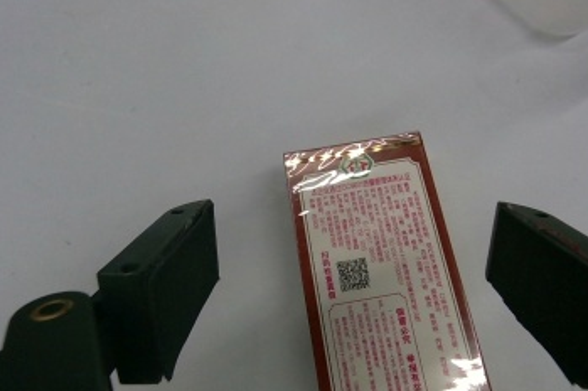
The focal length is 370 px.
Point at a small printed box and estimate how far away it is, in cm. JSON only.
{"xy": [386, 277], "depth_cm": 13.6}
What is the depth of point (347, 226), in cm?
14.3
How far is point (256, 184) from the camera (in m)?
0.18
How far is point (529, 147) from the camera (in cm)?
17.7
